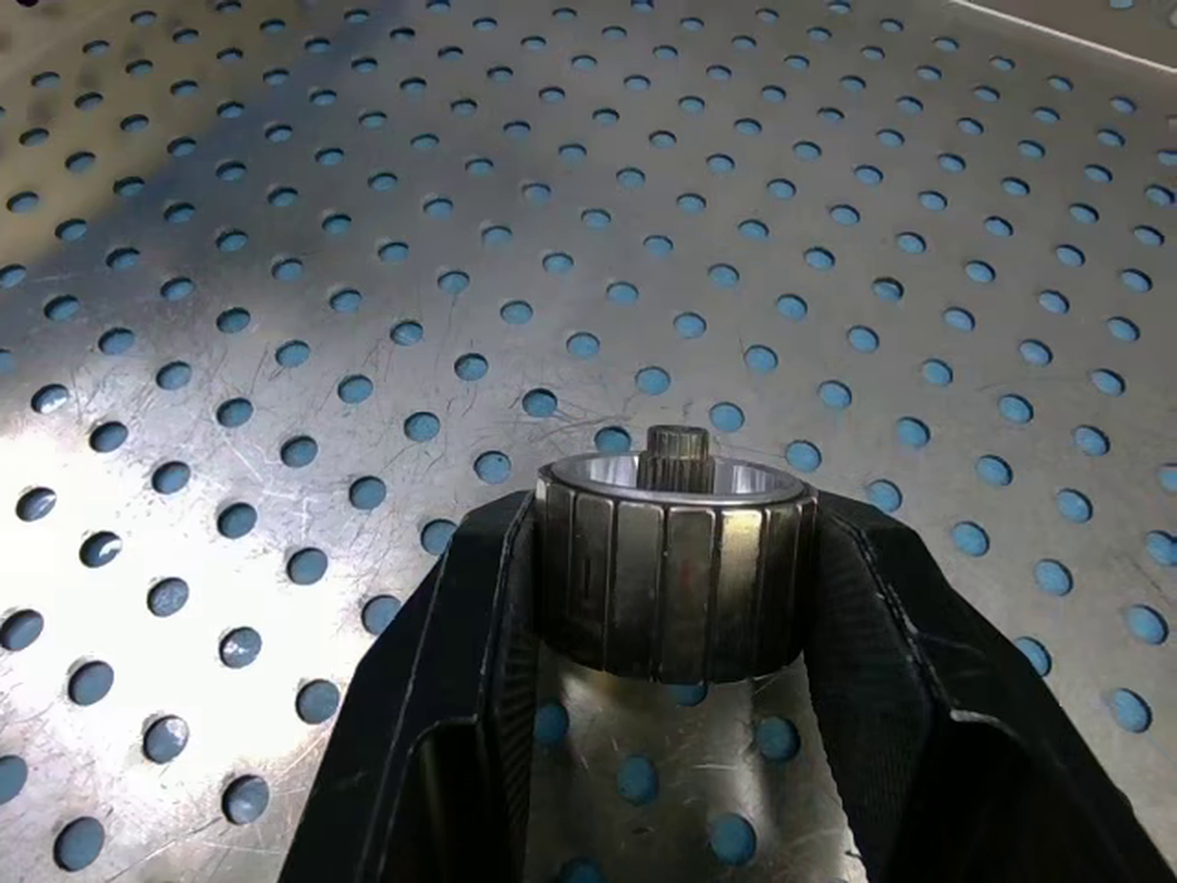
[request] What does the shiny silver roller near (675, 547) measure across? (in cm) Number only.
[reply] 3.3
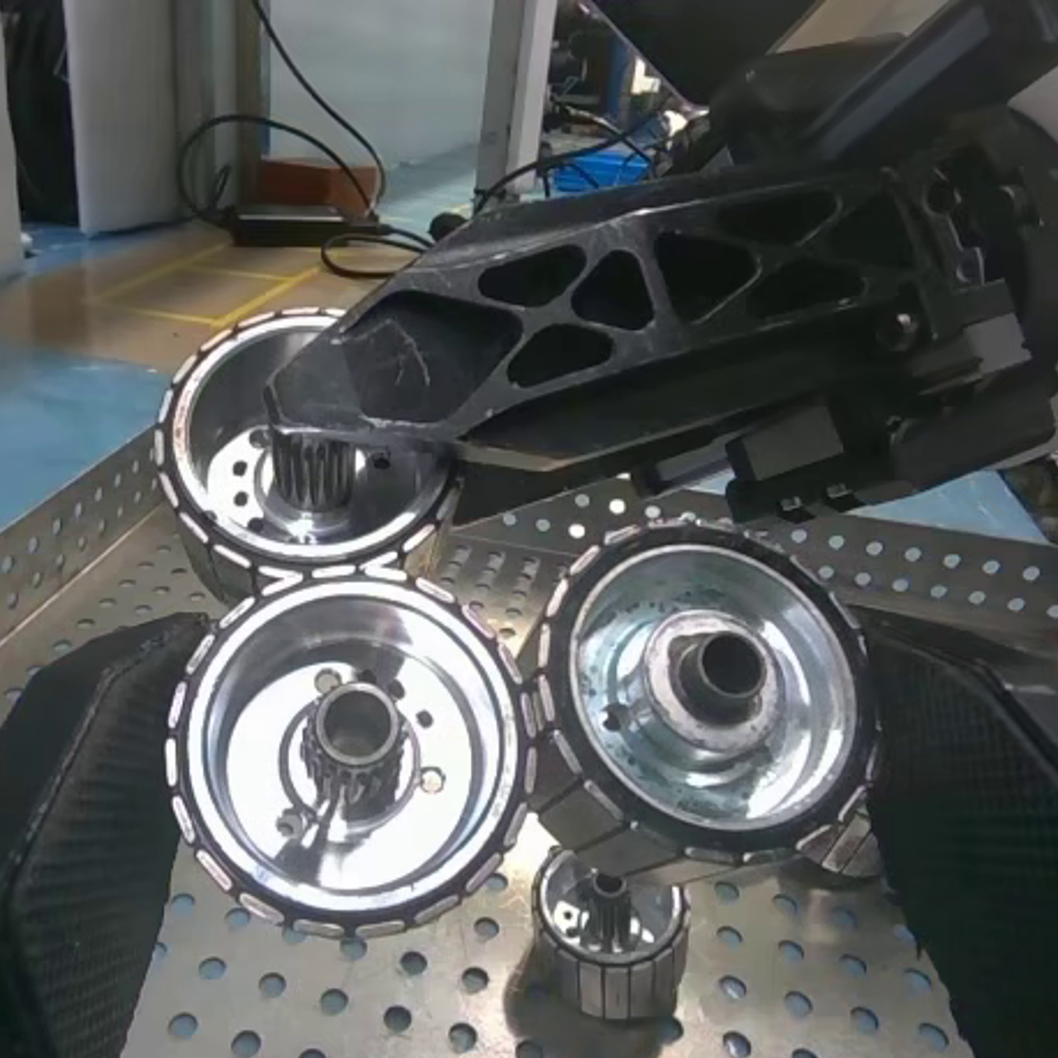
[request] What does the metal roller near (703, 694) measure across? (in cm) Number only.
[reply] 3.2
